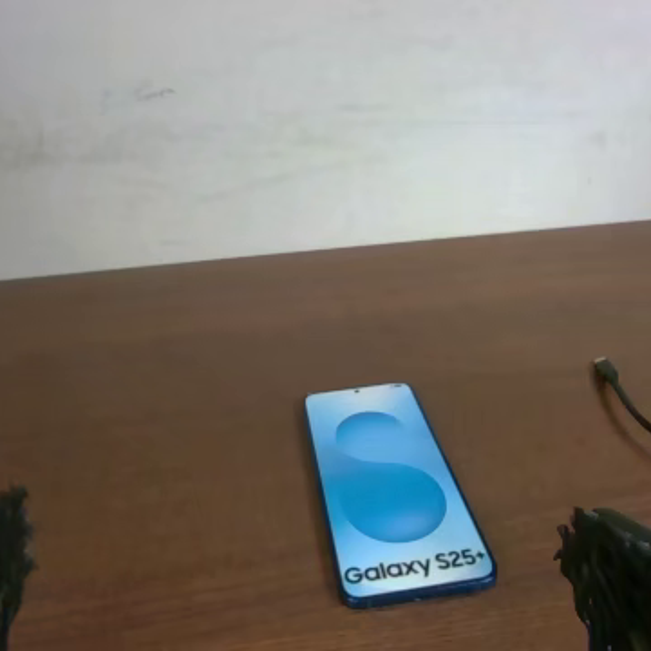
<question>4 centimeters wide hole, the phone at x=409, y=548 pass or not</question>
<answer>no</answer>
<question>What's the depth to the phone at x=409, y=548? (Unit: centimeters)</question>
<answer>29.5 centimeters</answer>
